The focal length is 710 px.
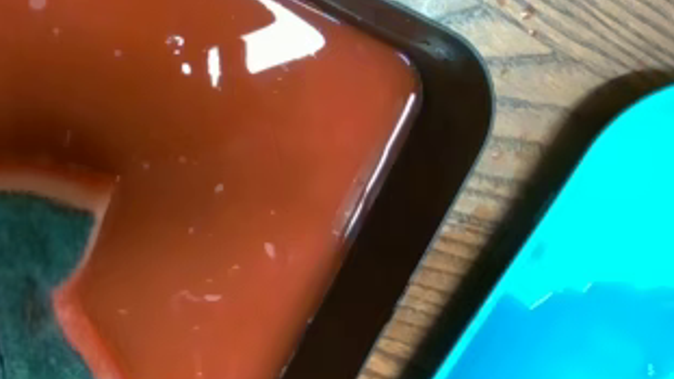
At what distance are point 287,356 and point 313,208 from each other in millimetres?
56

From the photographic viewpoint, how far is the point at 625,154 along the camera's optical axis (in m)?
0.268

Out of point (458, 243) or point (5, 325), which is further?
point (458, 243)

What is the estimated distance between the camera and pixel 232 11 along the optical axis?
0.214 m

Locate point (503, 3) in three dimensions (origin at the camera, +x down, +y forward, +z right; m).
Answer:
(-0.062, 0.243, 0.055)

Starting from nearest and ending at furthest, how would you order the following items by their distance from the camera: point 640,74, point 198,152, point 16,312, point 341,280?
point 16,312 < point 198,152 < point 341,280 < point 640,74

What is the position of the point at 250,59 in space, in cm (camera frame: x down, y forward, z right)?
(-4.0, 21.9, -2.7)

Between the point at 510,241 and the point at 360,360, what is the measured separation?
8.2 cm

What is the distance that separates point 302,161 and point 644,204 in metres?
0.136

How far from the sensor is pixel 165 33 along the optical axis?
8.26 inches

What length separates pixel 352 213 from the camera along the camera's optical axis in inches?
9.59

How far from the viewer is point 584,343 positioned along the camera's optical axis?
28.8 cm

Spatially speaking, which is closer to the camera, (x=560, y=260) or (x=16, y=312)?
(x=16, y=312)

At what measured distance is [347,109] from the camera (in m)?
0.233

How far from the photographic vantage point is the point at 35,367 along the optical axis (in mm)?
200

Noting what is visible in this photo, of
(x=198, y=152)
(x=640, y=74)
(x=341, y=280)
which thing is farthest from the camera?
(x=640, y=74)

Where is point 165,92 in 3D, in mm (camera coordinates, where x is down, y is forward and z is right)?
(-30, 215, -53)

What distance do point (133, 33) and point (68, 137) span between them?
0.124ft

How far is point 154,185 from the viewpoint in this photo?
0.223 meters

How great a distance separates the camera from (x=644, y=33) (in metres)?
0.261

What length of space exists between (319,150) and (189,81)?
0.048 metres

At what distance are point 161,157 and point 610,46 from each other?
161 millimetres

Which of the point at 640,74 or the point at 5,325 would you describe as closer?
the point at 5,325
